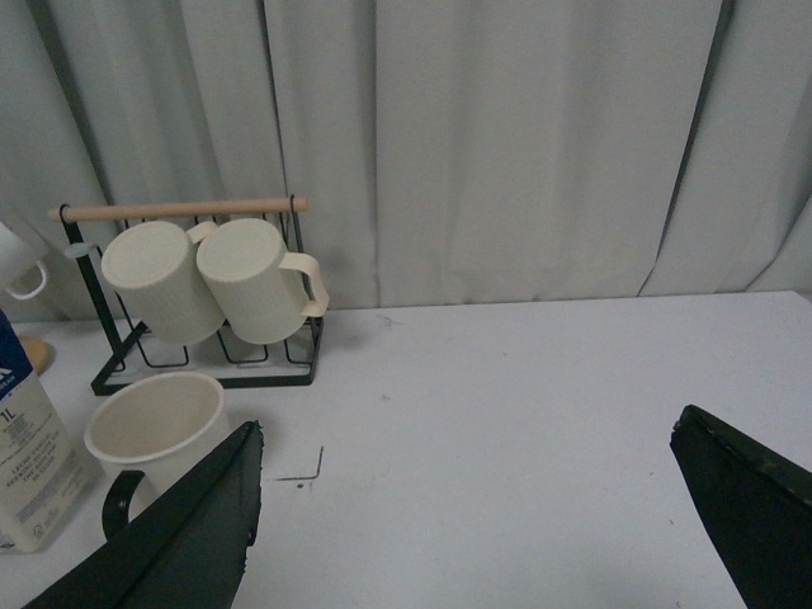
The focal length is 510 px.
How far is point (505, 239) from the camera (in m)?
0.60
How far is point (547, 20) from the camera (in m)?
0.46
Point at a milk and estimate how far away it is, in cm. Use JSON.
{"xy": [43, 470], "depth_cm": 34.9}
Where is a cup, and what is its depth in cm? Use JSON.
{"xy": [147, 263], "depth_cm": 42.5}
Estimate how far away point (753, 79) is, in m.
0.49
